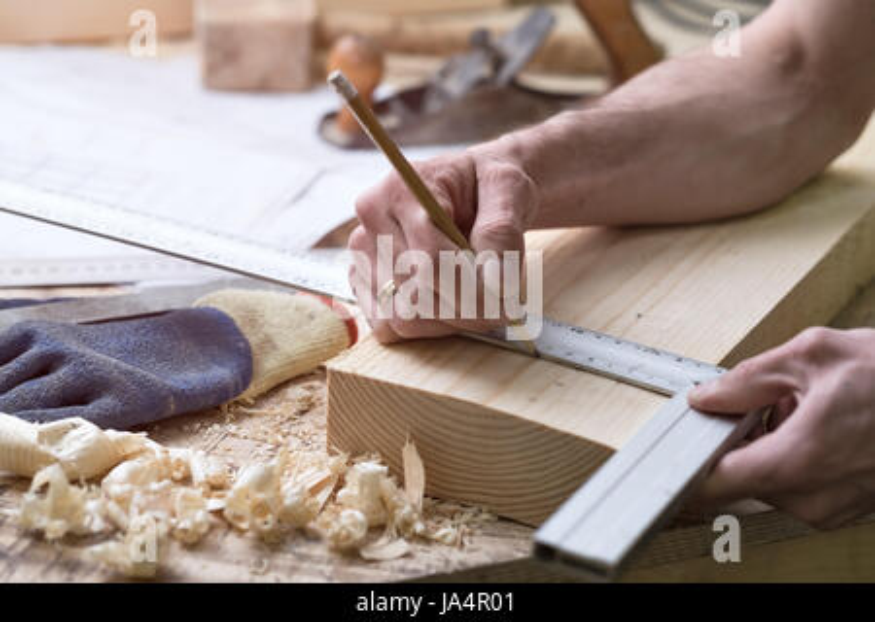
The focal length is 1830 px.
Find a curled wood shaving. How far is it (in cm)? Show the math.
Location: (59, 506)
Endpoints: (26, 494), (104, 523)
Size in the image = sqrt((104 - 26)**2 + (523 - 494)**2) = 83 px
Real size ~ 4.3 cm
Distance = focal length * real size / size in the image = 1830 * 4.3 / 83 = 94.8 cm
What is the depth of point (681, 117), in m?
1.20
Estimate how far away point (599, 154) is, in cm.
116.4
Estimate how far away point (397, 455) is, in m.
1.01
